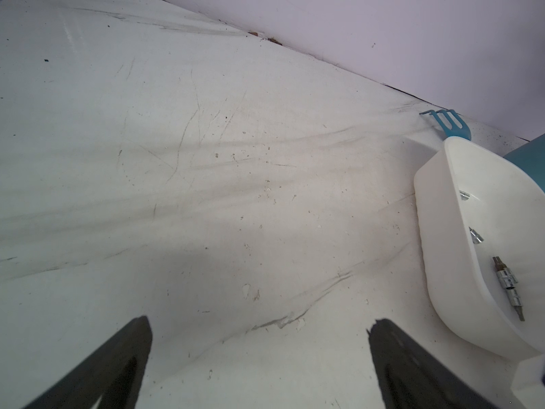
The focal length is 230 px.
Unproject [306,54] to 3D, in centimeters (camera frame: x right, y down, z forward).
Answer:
(6.4, -26.8, 43.7)

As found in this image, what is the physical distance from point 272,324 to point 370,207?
18.8 cm

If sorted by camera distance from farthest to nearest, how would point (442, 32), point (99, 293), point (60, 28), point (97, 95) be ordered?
1. point (442, 32)
2. point (60, 28)
3. point (97, 95)
4. point (99, 293)

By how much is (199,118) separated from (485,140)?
0.588 m

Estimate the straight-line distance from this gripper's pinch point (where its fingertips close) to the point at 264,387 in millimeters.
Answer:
113

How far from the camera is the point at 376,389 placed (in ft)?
0.658

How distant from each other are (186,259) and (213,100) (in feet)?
0.673

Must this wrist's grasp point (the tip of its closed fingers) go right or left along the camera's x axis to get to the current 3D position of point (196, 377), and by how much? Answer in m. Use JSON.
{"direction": "left", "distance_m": 0.051}

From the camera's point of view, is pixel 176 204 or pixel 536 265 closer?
pixel 176 204

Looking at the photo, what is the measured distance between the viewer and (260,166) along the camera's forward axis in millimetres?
275

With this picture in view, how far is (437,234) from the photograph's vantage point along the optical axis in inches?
10.49

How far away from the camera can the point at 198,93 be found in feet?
0.986

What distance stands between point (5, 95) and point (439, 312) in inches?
19.03

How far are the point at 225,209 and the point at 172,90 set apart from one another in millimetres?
171

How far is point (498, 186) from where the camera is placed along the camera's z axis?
1.164 ft

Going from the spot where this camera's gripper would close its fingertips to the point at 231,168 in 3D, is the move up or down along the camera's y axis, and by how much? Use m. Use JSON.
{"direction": "up", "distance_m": 0.087}

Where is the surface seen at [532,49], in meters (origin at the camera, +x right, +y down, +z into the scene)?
(0.453, -0.253, 0.415)

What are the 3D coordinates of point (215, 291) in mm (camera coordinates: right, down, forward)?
(-49, 69, 195)

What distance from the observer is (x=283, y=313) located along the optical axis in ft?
0.673

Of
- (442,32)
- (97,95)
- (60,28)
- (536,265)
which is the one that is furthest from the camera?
(442,32)

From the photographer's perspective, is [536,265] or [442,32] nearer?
[536,265]

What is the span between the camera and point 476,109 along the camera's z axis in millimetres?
514

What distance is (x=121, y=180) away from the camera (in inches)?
8.40

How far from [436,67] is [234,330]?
1.792 feet

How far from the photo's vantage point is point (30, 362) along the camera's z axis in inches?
5.53

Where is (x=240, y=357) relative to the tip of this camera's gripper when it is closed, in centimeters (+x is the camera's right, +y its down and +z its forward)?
(-2.2, 6.2, 8.3)

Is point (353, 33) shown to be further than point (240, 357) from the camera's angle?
Yes
